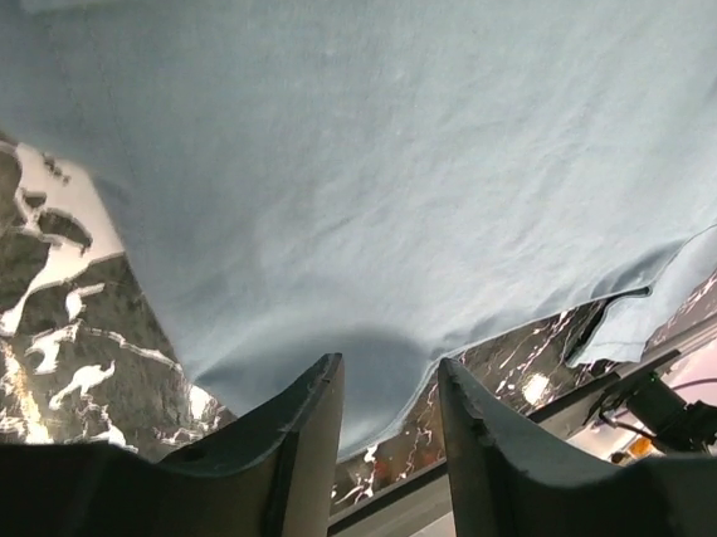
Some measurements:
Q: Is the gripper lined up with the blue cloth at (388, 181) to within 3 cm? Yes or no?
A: Yes
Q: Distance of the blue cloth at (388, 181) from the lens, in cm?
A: 17.9 cm
